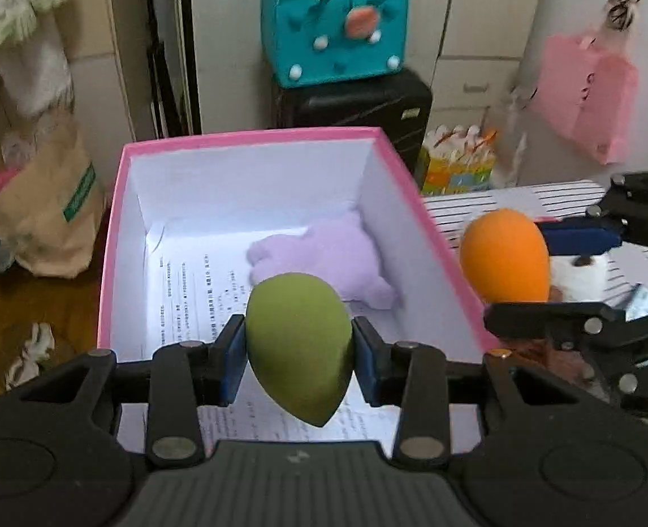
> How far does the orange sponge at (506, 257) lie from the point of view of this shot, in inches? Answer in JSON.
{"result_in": 6.2}
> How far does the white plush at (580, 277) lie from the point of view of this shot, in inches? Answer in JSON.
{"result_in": 12.3}
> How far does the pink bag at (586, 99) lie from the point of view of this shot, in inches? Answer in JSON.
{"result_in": 34.6}
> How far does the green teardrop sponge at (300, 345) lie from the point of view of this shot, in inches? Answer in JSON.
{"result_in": 5.5}
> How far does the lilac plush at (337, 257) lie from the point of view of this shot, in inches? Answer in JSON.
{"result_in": 13.2}
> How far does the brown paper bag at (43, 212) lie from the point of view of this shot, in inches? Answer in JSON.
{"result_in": 30.2}
